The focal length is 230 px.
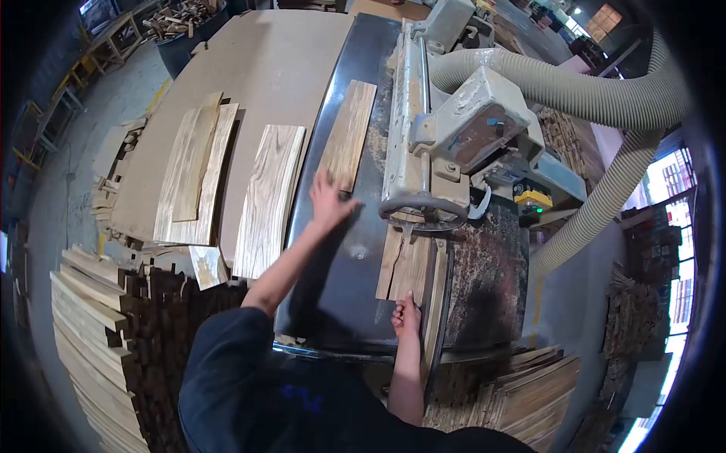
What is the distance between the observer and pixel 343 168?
0.68 m

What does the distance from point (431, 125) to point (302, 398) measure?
23.21 inches

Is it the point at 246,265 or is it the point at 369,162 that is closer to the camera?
the point at 246,265

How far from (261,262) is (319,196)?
24.4cm

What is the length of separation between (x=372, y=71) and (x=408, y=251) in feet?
2.41

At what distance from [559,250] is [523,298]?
24.9cm

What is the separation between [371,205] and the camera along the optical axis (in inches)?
26.76

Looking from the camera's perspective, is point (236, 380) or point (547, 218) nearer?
point (236, 380)

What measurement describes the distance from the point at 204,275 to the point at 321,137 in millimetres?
561

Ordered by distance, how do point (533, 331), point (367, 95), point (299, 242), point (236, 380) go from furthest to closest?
1. point (533, 331)
2. point (367, 95)
3. point (299, 242)
4. point (236, 380)

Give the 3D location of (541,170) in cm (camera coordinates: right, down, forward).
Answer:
(50.6, -15.7, 48.2)

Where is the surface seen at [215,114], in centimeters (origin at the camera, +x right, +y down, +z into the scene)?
(-49.1, -38.8, 61.7)

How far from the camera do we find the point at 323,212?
1.840 feet

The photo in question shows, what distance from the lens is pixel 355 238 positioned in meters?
0.66

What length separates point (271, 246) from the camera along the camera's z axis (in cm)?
61.5

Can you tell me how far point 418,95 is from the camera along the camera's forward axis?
2.001ft

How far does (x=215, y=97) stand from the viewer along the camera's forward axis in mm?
635

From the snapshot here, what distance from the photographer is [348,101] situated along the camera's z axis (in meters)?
0.74

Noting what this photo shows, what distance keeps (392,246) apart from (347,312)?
22.3cm

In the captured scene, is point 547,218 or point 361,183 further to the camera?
point 547,218

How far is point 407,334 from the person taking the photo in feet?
1.74

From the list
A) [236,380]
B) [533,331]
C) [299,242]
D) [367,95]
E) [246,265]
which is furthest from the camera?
[533,331]

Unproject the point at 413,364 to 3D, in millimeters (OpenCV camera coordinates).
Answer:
(130, 325, 469)
